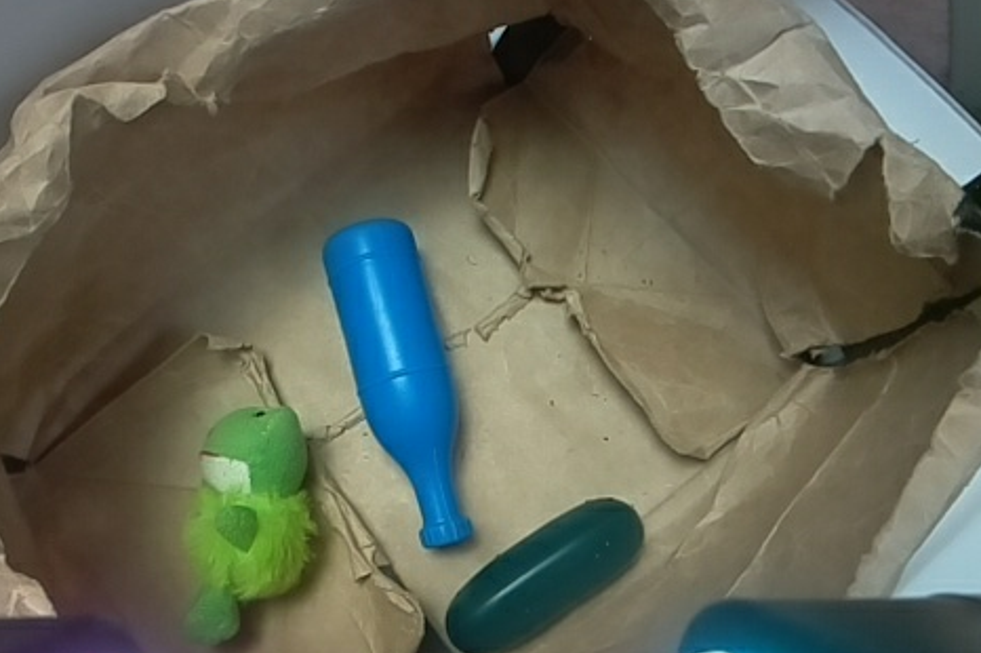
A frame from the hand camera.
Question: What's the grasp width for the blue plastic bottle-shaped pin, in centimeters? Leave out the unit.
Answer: 3.1

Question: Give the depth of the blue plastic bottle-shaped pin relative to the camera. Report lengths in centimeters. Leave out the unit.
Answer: 22.6

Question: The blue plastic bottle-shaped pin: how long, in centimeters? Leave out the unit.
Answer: 11.2

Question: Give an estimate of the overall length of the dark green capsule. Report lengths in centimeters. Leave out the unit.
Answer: 7.4

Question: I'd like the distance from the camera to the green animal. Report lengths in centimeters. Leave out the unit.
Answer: 21.5

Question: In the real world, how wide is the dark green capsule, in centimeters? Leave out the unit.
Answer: 2.9

